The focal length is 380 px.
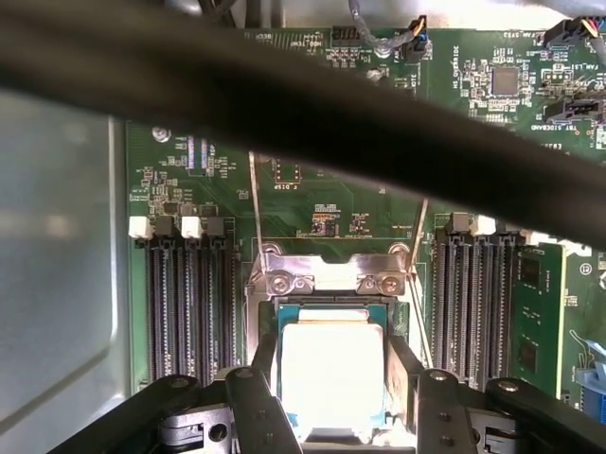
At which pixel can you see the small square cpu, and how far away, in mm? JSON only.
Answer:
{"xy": [333, 383], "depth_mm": 147}

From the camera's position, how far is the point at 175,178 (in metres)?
0.160

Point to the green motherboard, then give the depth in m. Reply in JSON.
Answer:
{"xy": [312, 202], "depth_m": 0.160}

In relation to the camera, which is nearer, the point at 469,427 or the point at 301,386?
the point at 469,427

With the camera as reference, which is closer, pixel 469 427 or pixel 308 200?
pixel 469 427

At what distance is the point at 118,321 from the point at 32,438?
0.171 feet

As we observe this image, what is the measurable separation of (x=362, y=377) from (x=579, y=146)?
0.134m

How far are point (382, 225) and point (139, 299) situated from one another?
10.9cm

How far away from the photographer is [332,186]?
160 mm

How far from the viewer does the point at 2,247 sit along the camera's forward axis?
9.9 centimetres

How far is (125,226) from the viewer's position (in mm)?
159

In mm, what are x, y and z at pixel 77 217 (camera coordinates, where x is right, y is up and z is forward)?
(-81, 5, 132)

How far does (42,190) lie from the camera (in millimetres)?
114

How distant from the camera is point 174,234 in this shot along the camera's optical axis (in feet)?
0.483

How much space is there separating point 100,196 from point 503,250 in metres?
0.167

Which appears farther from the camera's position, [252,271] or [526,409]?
[252,271]

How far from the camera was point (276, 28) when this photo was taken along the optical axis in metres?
0.157

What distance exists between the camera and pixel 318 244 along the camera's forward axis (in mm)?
161

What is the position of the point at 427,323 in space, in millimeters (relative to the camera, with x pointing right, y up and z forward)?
(54, -40, 162)
